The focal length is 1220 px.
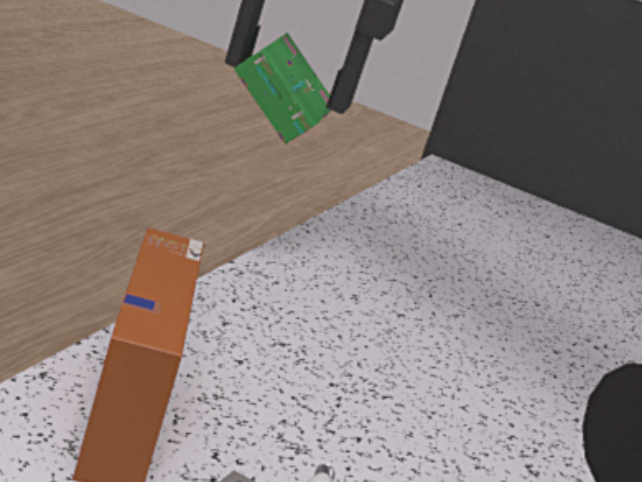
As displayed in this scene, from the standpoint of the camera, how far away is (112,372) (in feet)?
2.10

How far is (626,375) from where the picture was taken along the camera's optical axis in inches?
22.66

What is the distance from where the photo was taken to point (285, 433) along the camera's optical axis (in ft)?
2.56

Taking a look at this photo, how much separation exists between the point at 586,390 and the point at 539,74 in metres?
0.58

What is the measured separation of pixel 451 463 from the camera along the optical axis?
0.81 metres

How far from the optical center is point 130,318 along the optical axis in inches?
26.00

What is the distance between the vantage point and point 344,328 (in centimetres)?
96.2

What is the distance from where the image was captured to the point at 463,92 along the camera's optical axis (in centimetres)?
151.4

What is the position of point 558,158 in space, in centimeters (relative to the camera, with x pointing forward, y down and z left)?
(148.8, -10.1, -29.1)

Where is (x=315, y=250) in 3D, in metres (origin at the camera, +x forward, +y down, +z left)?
(1.102, 0.009, 0.005)

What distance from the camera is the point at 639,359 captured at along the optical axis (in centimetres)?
109.3

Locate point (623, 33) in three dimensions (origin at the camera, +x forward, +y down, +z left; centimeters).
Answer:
(142.7, -24.4, -35.5)

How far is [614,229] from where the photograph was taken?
1.48 meters
